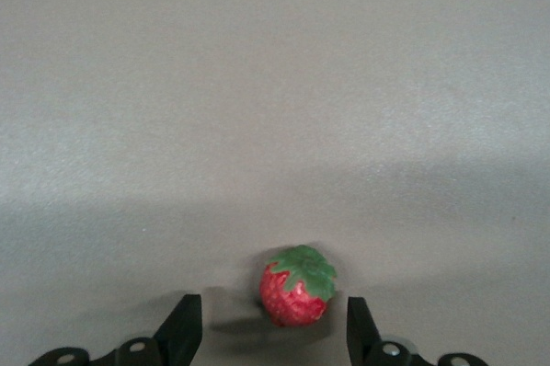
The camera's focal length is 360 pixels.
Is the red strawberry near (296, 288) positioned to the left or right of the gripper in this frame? right
